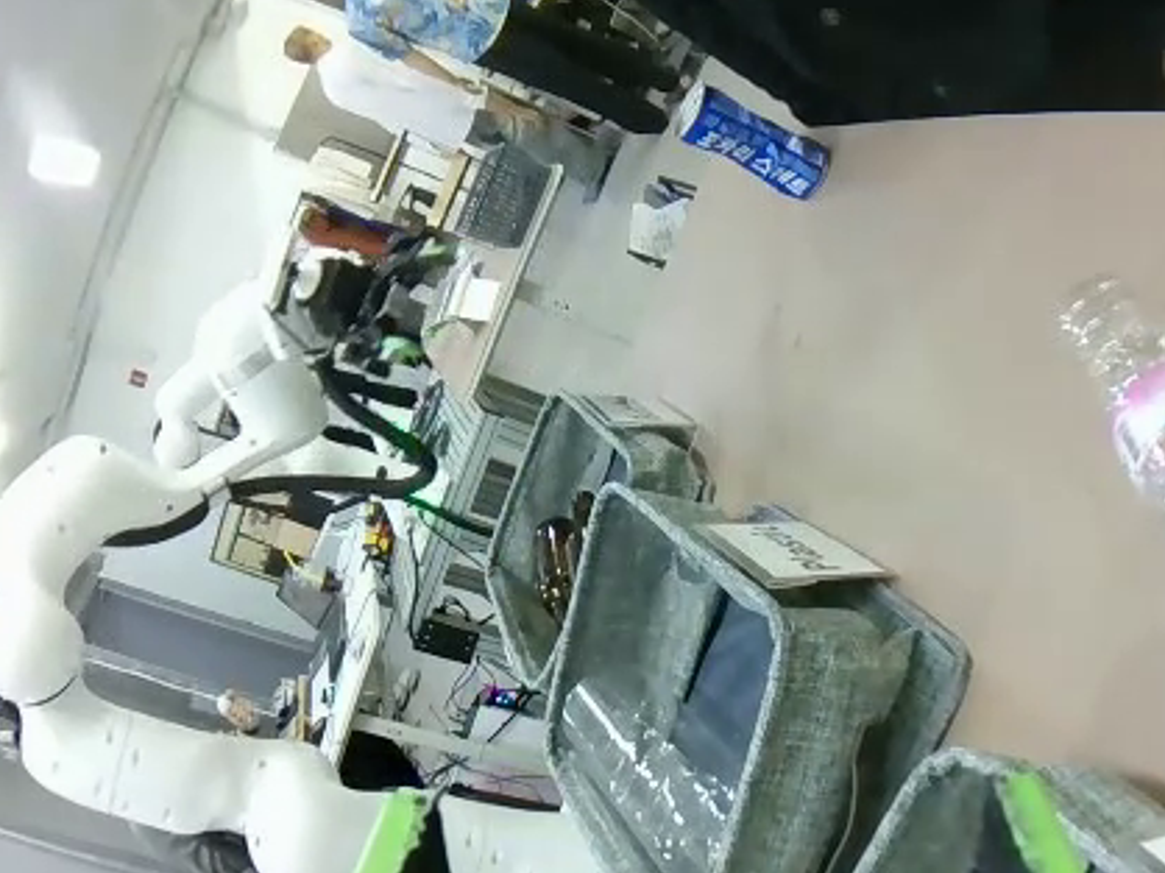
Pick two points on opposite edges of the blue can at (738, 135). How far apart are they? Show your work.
Physical size ≈ 13.0 cm
Edge pixels: (684, 106), (822, 180)
Apparent size = √((822 - 684)² + (180 - 106)²) = 157 px
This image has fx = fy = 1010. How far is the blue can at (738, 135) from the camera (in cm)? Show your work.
Distance = focal length × physical size / apparent size = 1010 × 13.0 / 157 = 83.6 cm
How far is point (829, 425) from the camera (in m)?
0.695
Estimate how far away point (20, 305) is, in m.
3.871
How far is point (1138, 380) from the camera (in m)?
0.384
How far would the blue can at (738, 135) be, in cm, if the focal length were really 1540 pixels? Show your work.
Distance = focal length × physical size / apparent size = 1540 × 13.0 / 157 = 127.5 cm
